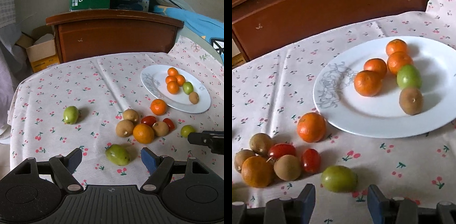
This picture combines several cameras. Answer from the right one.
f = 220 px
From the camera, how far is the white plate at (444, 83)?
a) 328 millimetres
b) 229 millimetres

b

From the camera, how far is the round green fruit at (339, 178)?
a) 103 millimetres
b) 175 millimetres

b

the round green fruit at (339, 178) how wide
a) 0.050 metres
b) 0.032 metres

b

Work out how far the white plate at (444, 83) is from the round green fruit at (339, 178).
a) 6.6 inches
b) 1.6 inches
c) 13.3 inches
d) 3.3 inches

a

